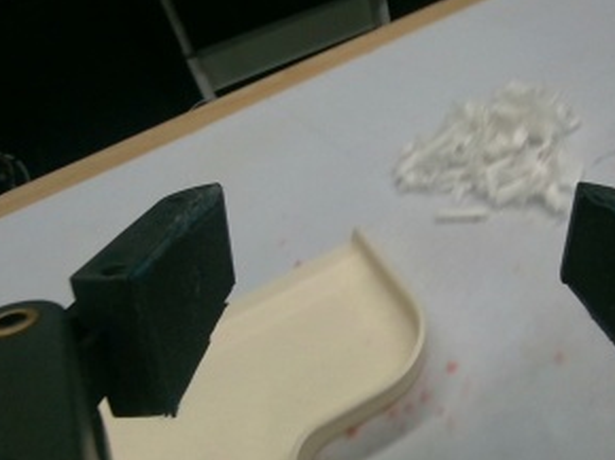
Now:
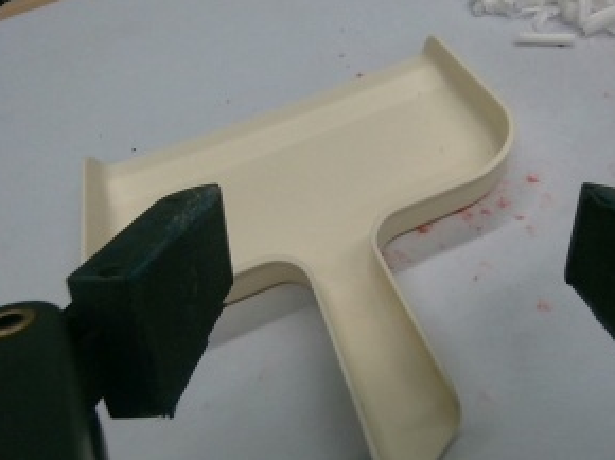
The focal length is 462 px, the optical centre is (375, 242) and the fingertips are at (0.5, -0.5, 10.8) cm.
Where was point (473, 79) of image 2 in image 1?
[392, 270]
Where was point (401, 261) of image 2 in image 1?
out of view
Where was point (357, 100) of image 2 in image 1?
[295, 291]
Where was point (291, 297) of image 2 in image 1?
out of view
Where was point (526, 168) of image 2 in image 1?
[446, 354]
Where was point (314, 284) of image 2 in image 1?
out of view
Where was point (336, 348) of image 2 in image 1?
out of view
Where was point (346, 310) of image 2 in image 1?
out of view
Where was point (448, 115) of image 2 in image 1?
[374, 304]
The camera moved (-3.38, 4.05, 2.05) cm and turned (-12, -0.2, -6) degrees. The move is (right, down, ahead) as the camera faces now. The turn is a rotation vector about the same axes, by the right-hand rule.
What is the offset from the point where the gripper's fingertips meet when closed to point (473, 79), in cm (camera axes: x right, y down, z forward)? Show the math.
In image 1: (392, 270)
Lens distortion: small
With the camera's turn undone = (392, 270) rotated by (12, 0.2, 6) degrees = (396, 175)
Shift in y = 175 - 79 = 96 px
Pixels from centre = 175 - 242 = -67 px
Depth = (focal length · move down - pixels from centre · move ahead) / shift = (462 · 4.05 - (-67) · 2.05) / 96 = (1871.1 - (-137.35)) / 96 = 2008.45 / 96 = 20.9 cm
Right of the camera = (x - centre x) · depth / focal length = (473 - 375) · 20.9 / 462 = 4.4 cm
Down from the camera = (y - centre y) · depth / focal length = (79 - 242) · 20.9 / 462 = -7.4 cm
From the fingertips = (right, down, depth) - fingertips = (4.4, -7.4, 20.9) - (0.5, -0.5, 10.8) = (3.9, -6.9, 10.1) cm
Between the fingers? no
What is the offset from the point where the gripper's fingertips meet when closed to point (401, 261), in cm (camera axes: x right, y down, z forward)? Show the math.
In image 1: out of view, so can't triangulate
Depth by eye ≈ 17.2 cm
Right of the camera = (x - centre x) · depth / focal length = (401 - 375) · 17.2 / 462 = 1.0 cm
Down from the camera = (y - centre y) · depth / focal length = (261 - 242) · 17.2 / 462 = 0.7 cm
From the fingertips = (right, down, depth) - fingertips = (1.0, 0.7, 17.2) - (0.5, -0.5, 10.8) = (0.5, 1.2, 6.4) cm
Between the fingers? no
